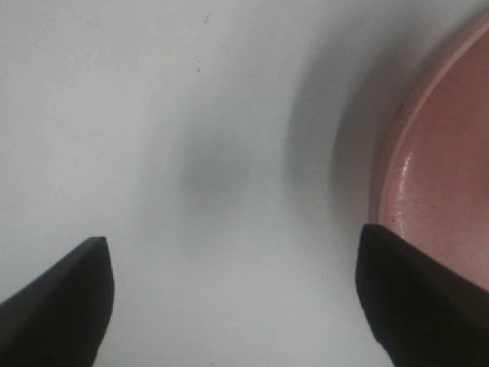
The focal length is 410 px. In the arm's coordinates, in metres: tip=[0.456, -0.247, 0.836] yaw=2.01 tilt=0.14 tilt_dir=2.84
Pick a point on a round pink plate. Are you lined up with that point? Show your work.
Round pink plate: at (431, 173)
Going straight down, the gripper lands at: (206, 177)
Error right in the picture ≈ 0.108 m
Error up in the picture ≈ 0.002 m
Picture right, in the arm's axes = (cos(yaw), sin(yaw)) = (cos(2.01), sin(2.01)) = (-0.425, 0.905)
Picture up, in the arm's axes = (-sin(yaw), cos(yaw)) = (-0.905, -0.425)
Move = error right × picture right + error up × picture up = 0.108 × (-0.425, 0.905) + 0.002 × (-0.905, -0.425) = (-0.048, 0.097) m
Goal = tip + move = (0.456, -0.247) + (-0.048, 0.097) = (0.408, -0.150) m
Distance to move = √((-0.048)² + 0.097²) = 0.108 m
Lined up (within 0.02 m)? 0.108 ≥ 0.02, so no
